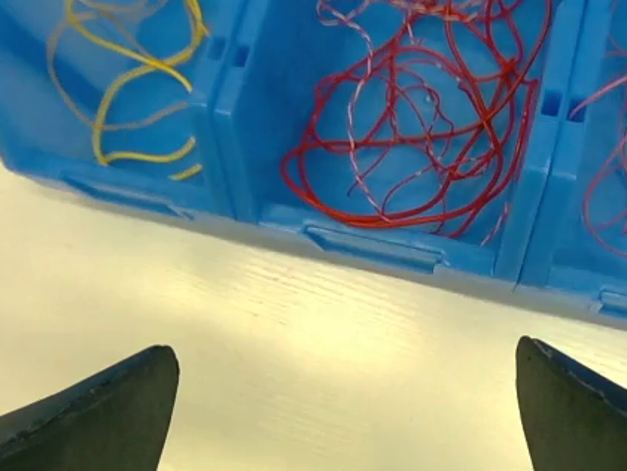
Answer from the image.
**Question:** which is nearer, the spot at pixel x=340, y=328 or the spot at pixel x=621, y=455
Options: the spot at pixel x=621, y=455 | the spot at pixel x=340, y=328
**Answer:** the spot at pixel x=621, y=455

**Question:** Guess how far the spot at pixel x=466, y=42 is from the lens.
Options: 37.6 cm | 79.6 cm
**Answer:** 37.6 cm

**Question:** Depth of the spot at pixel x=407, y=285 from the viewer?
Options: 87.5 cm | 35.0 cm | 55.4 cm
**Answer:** 35.0 cm

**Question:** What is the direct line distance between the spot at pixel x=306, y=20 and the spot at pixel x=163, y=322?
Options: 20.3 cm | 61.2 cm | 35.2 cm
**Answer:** 20.3 cm

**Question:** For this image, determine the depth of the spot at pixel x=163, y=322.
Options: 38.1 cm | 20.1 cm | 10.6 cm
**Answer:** 38.1 cm

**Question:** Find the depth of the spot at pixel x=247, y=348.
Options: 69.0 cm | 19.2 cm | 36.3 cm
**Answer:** 36.3 cm

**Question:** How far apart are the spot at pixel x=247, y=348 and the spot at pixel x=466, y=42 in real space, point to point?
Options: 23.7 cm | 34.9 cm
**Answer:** 23.7 cm

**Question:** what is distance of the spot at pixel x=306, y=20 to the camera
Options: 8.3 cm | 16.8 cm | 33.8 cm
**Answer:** 33.8 cm

